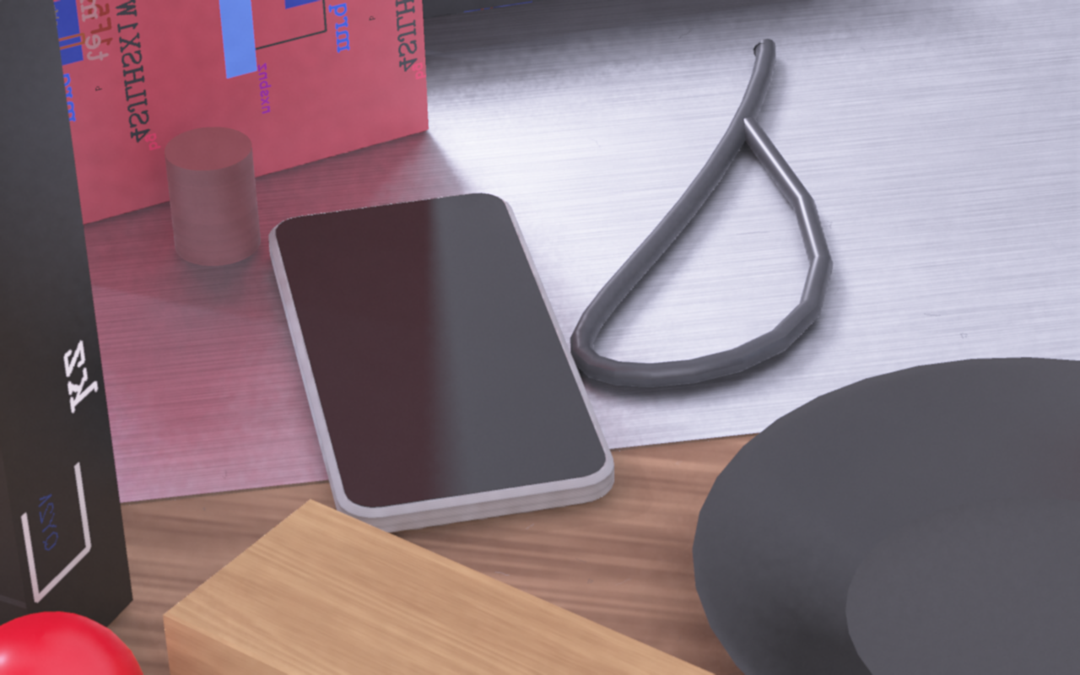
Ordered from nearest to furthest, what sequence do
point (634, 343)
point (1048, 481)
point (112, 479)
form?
point (112, 479) → point (1048, 481) → point (634, 343)

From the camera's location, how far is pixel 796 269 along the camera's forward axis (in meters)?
0.825

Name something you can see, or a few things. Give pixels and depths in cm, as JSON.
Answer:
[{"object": "cylinder", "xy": [213, 196], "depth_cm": 82.2}]

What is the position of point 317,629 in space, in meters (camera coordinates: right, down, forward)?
(-0.048, 0.064, 0.638)

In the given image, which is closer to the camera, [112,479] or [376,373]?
[112,479]

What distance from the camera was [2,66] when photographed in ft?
1.990

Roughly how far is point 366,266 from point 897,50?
0.691 ft

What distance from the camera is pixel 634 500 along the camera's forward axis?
2.423ft

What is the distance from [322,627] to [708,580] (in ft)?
0.311

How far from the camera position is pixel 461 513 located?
72.8cm

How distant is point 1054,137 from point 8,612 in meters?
0.371

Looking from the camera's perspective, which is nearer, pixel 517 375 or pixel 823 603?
pixel 823 603

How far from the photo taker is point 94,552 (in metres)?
0.686

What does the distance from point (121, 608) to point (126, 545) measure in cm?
2.9

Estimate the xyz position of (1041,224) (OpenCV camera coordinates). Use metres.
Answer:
(0.144, -0.033, 0.841)

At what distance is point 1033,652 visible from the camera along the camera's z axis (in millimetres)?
679

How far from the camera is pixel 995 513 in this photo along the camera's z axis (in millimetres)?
724

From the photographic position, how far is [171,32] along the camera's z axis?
83.6cm
